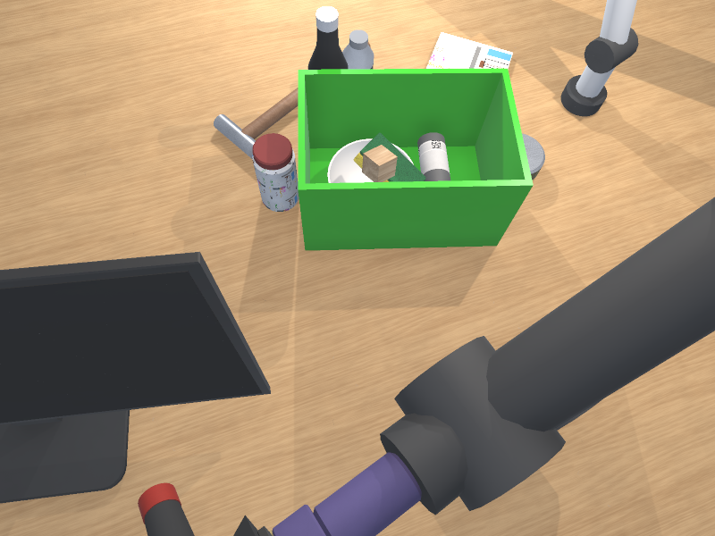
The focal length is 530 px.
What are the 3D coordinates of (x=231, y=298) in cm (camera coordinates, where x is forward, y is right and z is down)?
(78.3, -18.6, 4.5)

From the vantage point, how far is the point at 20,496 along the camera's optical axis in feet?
2.15

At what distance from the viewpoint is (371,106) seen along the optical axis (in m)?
0.81

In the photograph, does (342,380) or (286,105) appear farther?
(286,105)

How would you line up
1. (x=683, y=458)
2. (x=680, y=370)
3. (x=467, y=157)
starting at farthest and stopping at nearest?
(x=467, y=157) > (x=680, y=370) > (x=683, y=458)

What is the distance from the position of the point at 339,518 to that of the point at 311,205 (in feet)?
1.38

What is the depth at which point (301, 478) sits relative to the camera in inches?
26.90

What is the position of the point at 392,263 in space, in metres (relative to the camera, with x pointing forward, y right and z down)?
(0.816, 0.054, -0.006)

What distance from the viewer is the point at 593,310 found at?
0.36 m

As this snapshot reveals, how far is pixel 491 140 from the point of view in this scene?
822 mm

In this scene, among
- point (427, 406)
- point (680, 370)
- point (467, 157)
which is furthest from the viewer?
point (467, 157)

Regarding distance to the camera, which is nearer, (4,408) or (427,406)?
(427,406)

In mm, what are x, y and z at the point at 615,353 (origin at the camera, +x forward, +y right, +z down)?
(353, 171, 57)

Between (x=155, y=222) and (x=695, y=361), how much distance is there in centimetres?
83.1

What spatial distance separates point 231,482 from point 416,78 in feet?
1.98

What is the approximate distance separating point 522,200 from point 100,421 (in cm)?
62.8

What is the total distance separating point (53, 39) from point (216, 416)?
77.4cm

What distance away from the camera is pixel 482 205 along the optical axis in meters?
0.72

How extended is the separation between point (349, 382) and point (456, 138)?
443mm

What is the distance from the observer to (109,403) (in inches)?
23.45

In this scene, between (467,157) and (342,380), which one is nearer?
(342,380)

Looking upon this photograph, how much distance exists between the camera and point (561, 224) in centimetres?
85.6

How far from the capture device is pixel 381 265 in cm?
81.4
